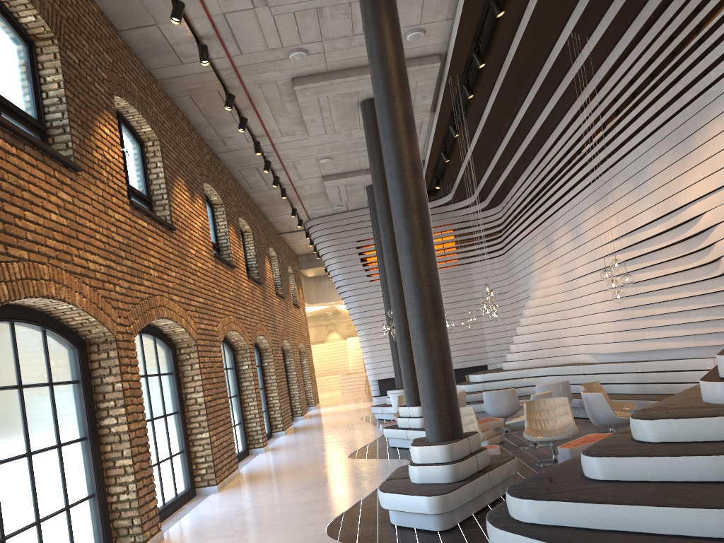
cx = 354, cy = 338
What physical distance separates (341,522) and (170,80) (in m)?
6.91

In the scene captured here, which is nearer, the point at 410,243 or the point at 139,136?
the point at 410,243

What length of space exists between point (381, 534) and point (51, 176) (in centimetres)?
440

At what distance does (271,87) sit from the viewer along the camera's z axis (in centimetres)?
999

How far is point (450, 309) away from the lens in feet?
61.1

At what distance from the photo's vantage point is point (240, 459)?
12.1 m

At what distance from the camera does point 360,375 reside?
3154 centimetres

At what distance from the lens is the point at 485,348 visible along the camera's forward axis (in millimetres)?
18334

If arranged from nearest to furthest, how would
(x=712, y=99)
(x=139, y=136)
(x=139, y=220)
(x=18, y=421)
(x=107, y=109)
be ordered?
(x=18, y=421), (x=712, y=99), (x=107, y=109), (x=139, y=220), (x=139, y=136)

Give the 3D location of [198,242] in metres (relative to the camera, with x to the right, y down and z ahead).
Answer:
(-2.57, -1.58, 10.24)

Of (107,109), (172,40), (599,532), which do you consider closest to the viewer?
(599,532)

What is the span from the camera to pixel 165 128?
9281mm

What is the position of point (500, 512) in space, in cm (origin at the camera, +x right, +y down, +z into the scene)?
(106, 127, 454)

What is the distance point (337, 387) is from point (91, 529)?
31.2 m

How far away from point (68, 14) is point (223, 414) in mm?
5970

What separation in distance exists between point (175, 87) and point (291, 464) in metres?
6.36

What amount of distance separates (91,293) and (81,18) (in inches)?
125

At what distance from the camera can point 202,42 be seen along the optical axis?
8356 millimetres

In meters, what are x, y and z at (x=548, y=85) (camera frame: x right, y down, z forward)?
(3.16, -4.14, 10.17)

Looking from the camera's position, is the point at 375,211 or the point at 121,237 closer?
the point at 121,237

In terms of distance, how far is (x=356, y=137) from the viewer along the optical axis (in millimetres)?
12831

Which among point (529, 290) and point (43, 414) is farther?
point (529, 290)

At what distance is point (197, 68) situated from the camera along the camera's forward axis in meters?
9.03
